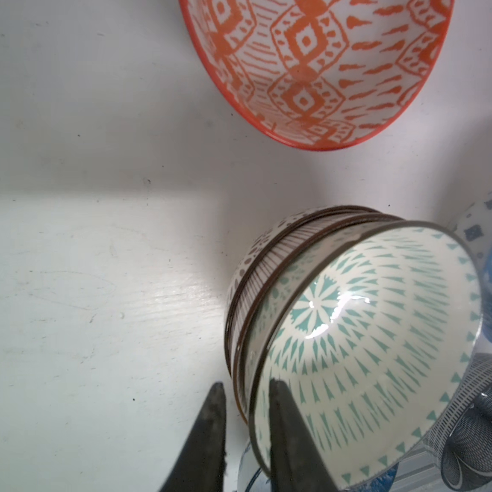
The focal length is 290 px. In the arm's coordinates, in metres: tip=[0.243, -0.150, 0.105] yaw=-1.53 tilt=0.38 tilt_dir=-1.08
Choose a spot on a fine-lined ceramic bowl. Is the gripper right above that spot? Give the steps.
Fine-lined ceramic bowl: pixel (317, 54)
Spot straight below the gripper: (245, 381)
Error right in the image: about 0.069 m
Error up in the image: about 0.115 m
Image right, in the arm's axes = (cos(yaw), sin(yaw)) = (cos(-1.53), sin(-1.53)) = (0.041, -0.999)
Image up, in the arm's axes = (-sin(yaw), cos(yaw)) = (0.999, 0.041)
Move = error right * image right + error up * image up = 0.069 * (0.041, -0.999) + 0.115 * (0.999, 0.041) = (0.118, -0.064) m
New position = tip + move = (0.243, -0.150) + (0.118, -0.064) = (0.361, -0.214) m
Distance to move = sqrt(0.118^2 + (-0.064)^2) = 0.134 m
Lined up (within 0.02 m)? 0.134 >= 0.02, so no
